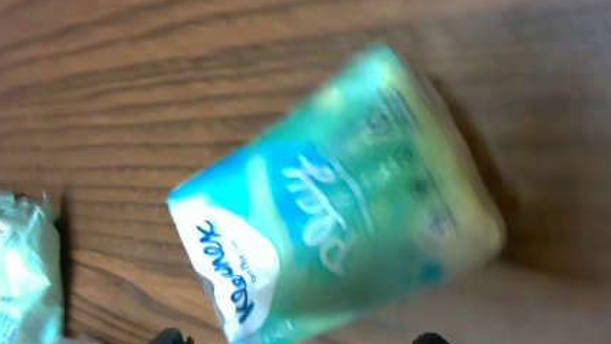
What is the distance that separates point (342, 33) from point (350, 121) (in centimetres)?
4.1

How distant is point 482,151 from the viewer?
0.12 meters

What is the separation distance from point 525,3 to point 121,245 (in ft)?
0.50

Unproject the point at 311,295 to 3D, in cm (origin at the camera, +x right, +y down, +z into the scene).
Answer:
(0.1, 2.9, 10.7)

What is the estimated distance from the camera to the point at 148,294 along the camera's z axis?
0.17 m

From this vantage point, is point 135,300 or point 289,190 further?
point 135,300

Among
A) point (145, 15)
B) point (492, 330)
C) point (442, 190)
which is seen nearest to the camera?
point (442, 190)

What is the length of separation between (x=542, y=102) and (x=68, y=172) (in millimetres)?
166

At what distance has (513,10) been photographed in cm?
11.2

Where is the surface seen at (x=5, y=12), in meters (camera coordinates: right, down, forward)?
(-0.120, -0.064, 0.189)

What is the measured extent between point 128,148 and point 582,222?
0.470ft

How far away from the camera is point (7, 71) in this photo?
7.55 inches

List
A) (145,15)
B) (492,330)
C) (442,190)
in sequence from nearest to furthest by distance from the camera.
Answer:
(442,190)
(492,330)
(145,15)

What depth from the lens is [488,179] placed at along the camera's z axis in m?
0.12

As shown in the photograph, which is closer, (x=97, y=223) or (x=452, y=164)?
(x=452, y=164)

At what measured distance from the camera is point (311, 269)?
0.10 m

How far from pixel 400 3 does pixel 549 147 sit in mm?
53

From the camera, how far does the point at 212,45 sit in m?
0.15

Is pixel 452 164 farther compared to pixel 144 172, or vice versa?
pixel 144 172

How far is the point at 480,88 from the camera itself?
116 mm

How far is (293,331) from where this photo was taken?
4.34 inches

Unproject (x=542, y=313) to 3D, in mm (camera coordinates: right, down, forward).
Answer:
(59, 35, 114)

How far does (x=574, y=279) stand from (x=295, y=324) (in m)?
0.07
